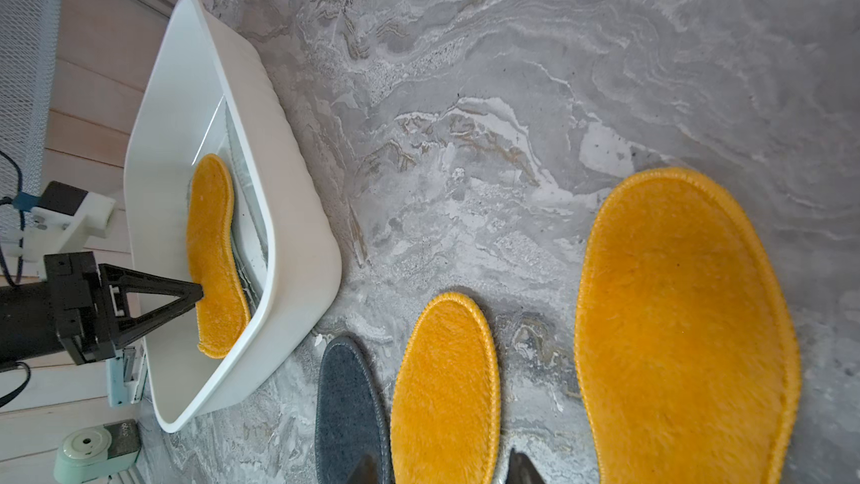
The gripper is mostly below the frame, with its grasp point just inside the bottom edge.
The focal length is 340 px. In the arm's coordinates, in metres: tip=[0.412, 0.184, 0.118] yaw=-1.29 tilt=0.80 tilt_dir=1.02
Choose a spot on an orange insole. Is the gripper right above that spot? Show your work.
Orange insole: at (688, 366)
Spot straight below the gripper: (559, 400)
Error right in the image ≈ 0.057 m
Error up in the image ≈ 0.022 m
Image right, in the arm's axes = (cos(yaw), sin(yaw)) = (cos(-1.29), sin(-1.29)) = (0.277, -0.961)
Image up, in the arm's axes = (-sin(yaw), cos(yaw)) = (0.961, 0.277)
Move = error right * image right + error up * image up = 0.057 * (0.277, -0.961) + 0.022 * (0.961, 0.277) = (0.037, -0.049) m
New position = tip + move = (0.412, 0.184) + (0.037, -0.049) = (0.449, 0.135) m
Distance to move = sqrt(0.037^2 + (-0.049)^2) = 0.061 m
Lined up (within 0.02 m)? 0.061 >= 0.02, so no
